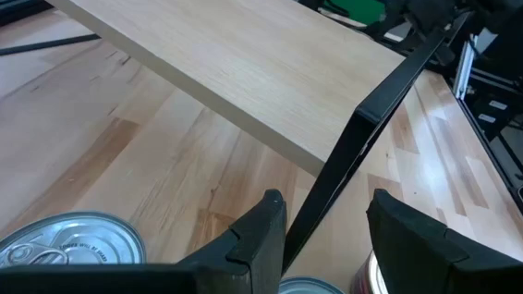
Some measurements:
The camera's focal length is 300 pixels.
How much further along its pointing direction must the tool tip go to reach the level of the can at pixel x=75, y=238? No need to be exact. 8 cm
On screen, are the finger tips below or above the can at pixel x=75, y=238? above
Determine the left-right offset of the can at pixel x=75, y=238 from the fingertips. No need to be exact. left 17 cm
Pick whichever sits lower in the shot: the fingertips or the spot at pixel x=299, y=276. the spot at pixel x=299, y=276
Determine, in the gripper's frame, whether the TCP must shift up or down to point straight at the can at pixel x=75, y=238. down
